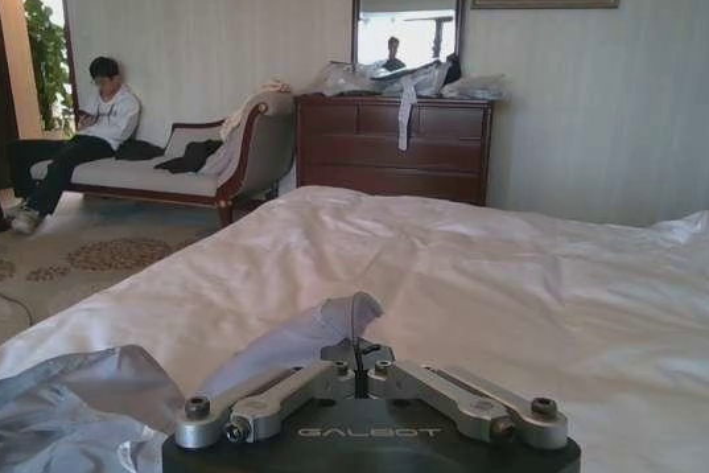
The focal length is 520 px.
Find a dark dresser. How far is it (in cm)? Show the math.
Pixel: (349, 151)
Edge pixels: (298, 138), (488, 153)
Size in the image = √((488 - 298)² + (153 - 138)²) = 191 px
Actual size ≈ 113.7 cm
Depth = focal length × actual size / size in the image = 520 × 113.7 / 191 = 309.5 cm
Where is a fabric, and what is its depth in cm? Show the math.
Pixel: (116, 115)
Edge pixels: (101, 137), (126, 85)
Size in the image = √((126 - 101)² + (137 - 85)²) = 58 px
Actual size ≈ 47.0 cm
Depth = focal length × actual size / size in the image = 520 × 47.0 / 58 = 421.4 cm
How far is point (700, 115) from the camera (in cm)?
292.5
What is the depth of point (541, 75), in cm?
313.9
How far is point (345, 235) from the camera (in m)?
1.250
